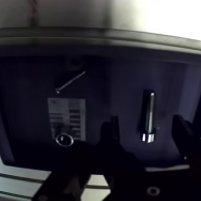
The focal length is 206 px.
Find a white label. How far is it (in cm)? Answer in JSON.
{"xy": [67, 115], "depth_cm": 19.6}
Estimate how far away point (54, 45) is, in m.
0.164
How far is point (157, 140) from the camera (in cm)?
21.4
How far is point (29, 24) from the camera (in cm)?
15.7
